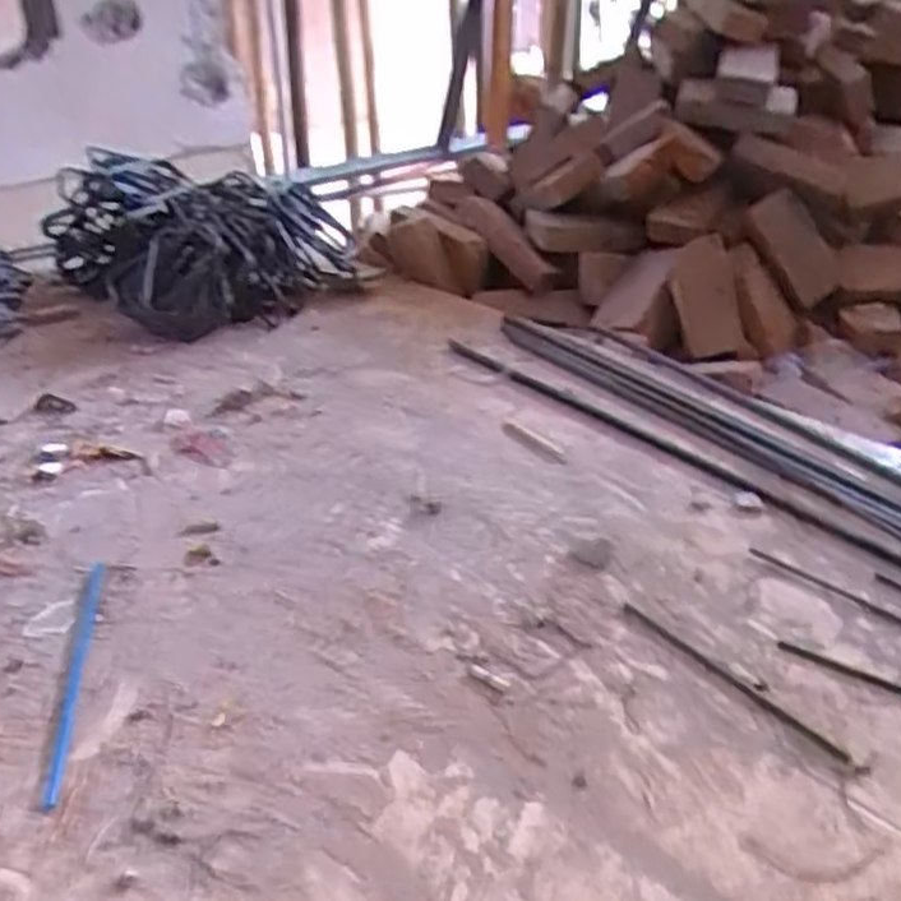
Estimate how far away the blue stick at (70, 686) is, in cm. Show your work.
Endpoints: (95, 564), (45, 811)
True size ≈ 20.4 cm
Size in the image = √((95 - 45)² + (811 - 564)²) = 252 px
Focal length ≈ 880 px
Depth = focal length × true size / size in the image = 880 × 20.4 / 252 = 71.2 cm
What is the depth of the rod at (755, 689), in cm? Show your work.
Endpoints: (624, 602), (857, 763)
True size ≈ 23.1 cm
Size in the image = √((857 - 624)² + (763 - 602)²) = 283 px
Depth = focal length × true size / size in the image = 880 × 23.1 / 283 = 71.8 cm
